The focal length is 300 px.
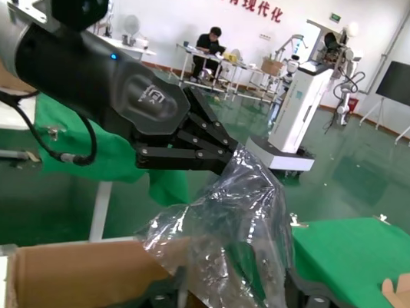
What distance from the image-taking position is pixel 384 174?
4.510 metres

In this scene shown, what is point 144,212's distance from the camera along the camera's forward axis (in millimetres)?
2032

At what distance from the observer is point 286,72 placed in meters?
6.237

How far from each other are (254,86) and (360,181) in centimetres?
357.7

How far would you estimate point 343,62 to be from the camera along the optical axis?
283.8 cm

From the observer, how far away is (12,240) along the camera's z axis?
5.145 ft

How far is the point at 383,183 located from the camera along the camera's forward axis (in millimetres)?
4096

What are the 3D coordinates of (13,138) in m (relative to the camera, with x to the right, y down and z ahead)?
(-1.487, -0.119, 2.410)

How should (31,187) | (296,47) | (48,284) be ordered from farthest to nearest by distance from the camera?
(296,47), (31,187), (48,284)

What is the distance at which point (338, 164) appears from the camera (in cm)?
425.4

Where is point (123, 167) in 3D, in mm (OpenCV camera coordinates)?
(-338, 59, 1279)

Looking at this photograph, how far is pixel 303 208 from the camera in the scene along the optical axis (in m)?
2.726

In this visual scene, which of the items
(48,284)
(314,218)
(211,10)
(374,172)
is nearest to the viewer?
(48,284)

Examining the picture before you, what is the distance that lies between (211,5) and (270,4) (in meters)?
1.366

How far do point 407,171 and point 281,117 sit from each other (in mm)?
3436

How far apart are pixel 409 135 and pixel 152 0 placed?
21.781 ft

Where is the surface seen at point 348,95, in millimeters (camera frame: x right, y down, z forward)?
(1421, -580, 2922)

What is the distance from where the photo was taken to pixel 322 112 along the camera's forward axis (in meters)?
7.532

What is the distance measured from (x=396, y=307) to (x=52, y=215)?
1.761 meters

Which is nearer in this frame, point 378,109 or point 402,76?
point 402,76

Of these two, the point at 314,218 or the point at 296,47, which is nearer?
the point at 314,218

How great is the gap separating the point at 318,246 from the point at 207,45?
18.071ft
